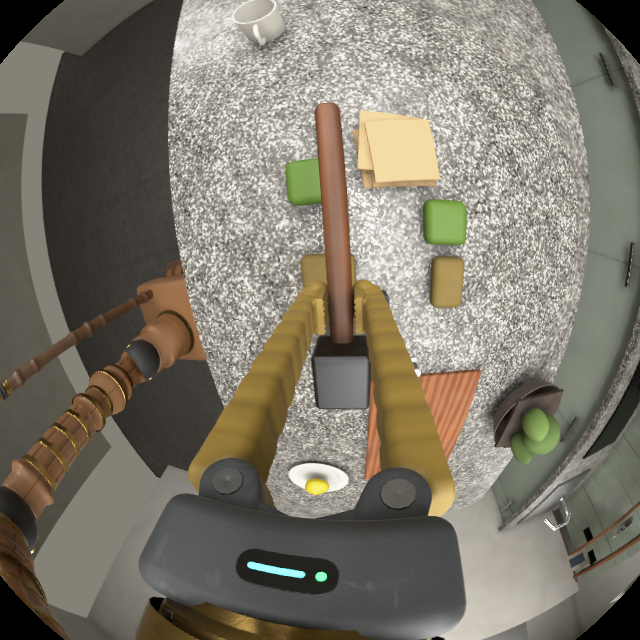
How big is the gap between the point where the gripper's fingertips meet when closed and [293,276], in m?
0.33

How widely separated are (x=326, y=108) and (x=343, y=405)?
26.4 centimetres

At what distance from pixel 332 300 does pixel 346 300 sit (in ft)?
0.04

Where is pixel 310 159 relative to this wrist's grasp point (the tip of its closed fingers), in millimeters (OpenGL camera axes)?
(-38, 292, -173)

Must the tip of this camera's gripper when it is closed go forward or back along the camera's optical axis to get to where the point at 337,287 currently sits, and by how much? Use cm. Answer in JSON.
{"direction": "back", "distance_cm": 2.5}

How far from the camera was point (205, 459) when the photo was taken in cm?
6.5

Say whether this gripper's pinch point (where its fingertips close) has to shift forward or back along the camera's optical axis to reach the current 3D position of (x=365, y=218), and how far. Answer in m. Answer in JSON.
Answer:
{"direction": "forward", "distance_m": 0.244}

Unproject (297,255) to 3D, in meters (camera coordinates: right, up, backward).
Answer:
(-0.049, 0.141, -0.524)

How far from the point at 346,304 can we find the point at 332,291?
17 millimetres

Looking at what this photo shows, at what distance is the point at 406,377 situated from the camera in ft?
0.32

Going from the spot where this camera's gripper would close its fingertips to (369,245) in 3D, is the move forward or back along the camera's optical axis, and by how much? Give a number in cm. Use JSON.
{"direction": "forward", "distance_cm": 26.6}

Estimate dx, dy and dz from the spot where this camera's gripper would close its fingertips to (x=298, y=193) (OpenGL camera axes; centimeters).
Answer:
(-6.1, 22.6, -19.7)

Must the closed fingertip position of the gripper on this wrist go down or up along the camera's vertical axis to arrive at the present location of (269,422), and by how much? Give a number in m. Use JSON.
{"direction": "down", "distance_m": 0.057}

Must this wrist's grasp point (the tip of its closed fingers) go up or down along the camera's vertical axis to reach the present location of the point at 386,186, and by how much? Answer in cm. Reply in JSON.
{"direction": "up", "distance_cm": 24.1}

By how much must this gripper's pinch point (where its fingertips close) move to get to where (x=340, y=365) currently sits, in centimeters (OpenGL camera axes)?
(-0.3, -5.4, 2.8)

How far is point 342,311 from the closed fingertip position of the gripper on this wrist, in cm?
2.0

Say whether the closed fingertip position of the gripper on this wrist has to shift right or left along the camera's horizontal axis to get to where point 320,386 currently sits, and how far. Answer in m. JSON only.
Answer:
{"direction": "left", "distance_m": 0.020}

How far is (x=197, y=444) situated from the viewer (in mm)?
2421

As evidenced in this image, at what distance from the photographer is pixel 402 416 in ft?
0.26

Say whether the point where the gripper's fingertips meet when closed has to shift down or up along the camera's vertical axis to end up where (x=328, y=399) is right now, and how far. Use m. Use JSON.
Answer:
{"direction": "down", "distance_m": 0.089}
